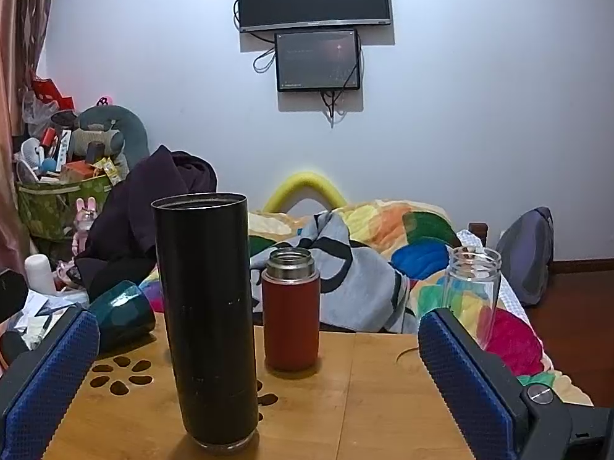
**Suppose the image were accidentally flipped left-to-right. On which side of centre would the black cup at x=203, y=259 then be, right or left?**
right

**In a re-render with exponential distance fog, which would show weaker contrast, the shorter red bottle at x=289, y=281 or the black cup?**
the shorter red bottle

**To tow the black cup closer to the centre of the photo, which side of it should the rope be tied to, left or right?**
right

